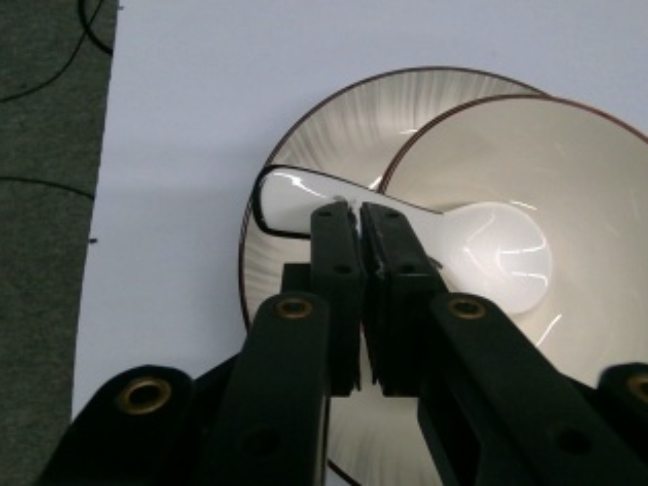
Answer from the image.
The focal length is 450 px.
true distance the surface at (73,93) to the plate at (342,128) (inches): 37.4
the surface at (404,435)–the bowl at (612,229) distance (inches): 4.2
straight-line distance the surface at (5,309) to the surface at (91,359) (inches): 30.8
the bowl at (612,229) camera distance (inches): 6.5
